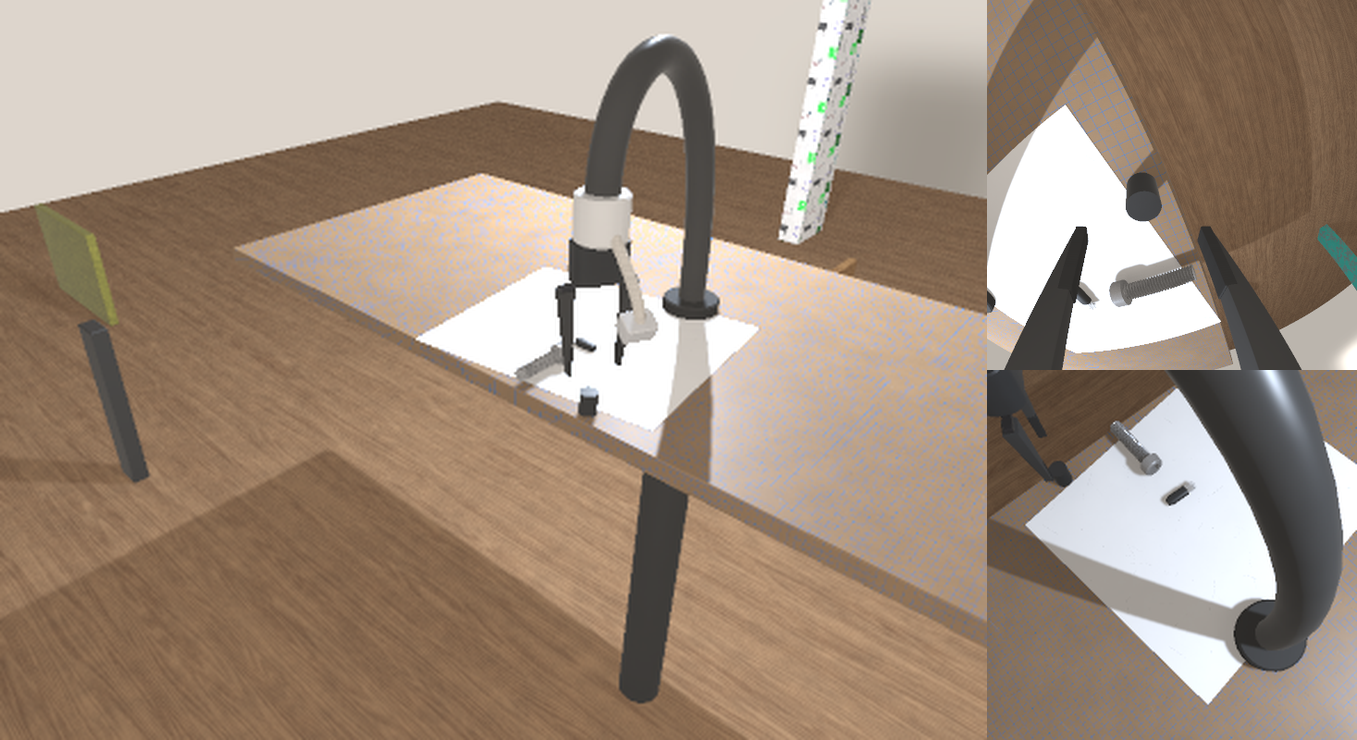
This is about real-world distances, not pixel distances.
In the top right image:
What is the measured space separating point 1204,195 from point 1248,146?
1.361 ft

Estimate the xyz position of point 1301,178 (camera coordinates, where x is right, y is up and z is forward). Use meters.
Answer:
(1.027, 0.056, 1.422)

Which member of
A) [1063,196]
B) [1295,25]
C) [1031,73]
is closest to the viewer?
[1031,73]

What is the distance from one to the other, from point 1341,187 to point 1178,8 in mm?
1996

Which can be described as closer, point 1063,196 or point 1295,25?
point 1063,196

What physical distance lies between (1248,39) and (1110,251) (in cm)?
125.7

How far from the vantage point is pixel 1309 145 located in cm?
130.6

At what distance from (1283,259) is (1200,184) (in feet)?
4.514

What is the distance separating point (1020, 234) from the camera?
0.560ft

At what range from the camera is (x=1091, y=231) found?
0.182 meters

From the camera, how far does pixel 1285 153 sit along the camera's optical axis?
129.5cm

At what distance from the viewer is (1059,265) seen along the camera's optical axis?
74 mm

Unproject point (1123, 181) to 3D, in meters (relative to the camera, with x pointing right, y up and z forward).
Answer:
(-0.039, 0.003, 0.165)

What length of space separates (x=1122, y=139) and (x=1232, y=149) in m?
1.154

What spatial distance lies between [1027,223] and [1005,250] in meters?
0.065

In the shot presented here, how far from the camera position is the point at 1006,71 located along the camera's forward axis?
10.4 centimetres

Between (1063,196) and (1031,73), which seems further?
(1063,196)

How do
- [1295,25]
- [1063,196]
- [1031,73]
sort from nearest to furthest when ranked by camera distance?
1. [1031,73]
2. [1063,196]
3. [1295,25]

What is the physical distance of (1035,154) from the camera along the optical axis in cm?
13.9

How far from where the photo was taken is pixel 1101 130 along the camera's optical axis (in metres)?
0.143

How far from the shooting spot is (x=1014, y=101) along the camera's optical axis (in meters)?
0.117

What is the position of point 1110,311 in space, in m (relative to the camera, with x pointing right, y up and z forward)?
(-0.081, -0.184, 0.253)
